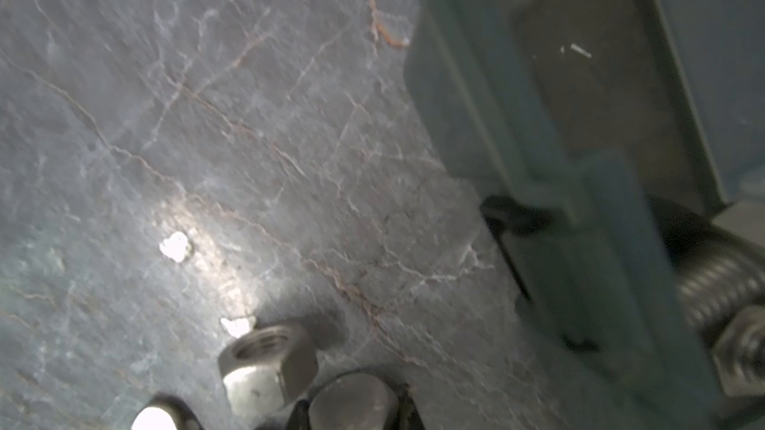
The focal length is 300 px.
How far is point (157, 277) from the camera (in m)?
0.092
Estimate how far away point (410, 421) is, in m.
0.082
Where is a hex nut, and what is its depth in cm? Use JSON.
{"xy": [268, 362], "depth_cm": 7.3}
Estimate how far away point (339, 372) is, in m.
0.097
